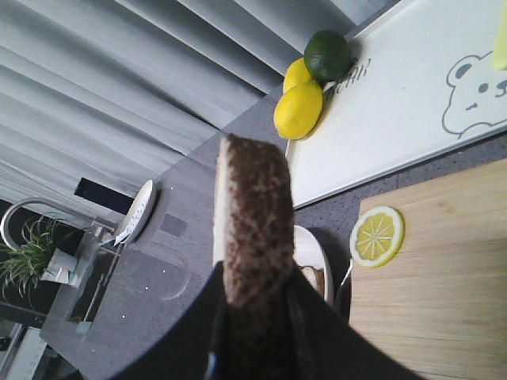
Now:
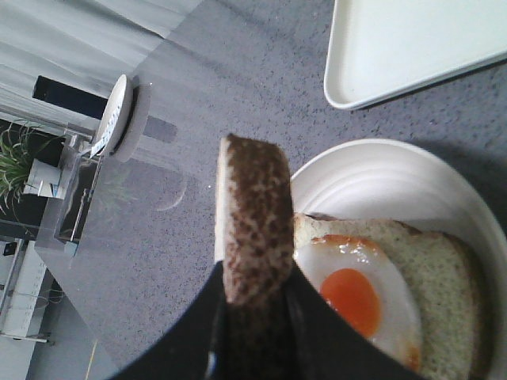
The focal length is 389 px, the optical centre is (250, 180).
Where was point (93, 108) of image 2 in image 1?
[121, 205]
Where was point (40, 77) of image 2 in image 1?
[82, 178]
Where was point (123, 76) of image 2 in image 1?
[150, 181]
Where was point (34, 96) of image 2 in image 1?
[75, 193]
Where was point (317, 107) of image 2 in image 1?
hidden
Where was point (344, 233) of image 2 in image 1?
hidden
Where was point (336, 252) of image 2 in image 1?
hidden
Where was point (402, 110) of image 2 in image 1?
[308, 211]
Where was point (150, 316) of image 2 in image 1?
hidden
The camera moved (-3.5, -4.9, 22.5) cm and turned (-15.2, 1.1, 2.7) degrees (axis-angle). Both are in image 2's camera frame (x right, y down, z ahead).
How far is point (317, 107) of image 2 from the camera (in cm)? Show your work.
Match in image 1: hidden, so can't triangulate
Depth by eye ≈ 31.8 cm
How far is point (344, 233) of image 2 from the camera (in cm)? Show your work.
Match in image 1: hidden, so can't triangulate
Depth by eye ≈ 22.3 cm
